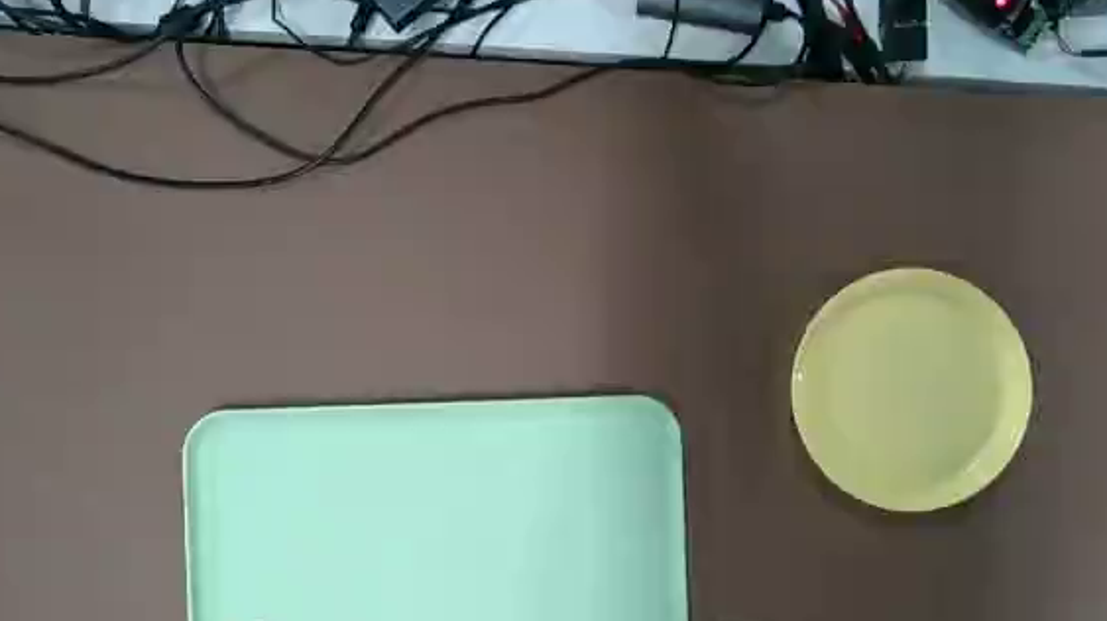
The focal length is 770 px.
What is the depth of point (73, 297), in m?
0.59
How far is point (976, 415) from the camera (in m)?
0.59
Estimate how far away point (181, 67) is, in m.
0.60
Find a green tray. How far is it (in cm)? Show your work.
Location: (439, 574)
Edge pixels: (185, 586), (686, 569)
Size in the image = sqrt((686 - 185)^2 + (586 - 569)^2) = 501 px
True size ≈ 39.0 cm
Distance from the camera = focal length * true size / size in the image = 770 * 39.0 / 501 = 59.9 cm
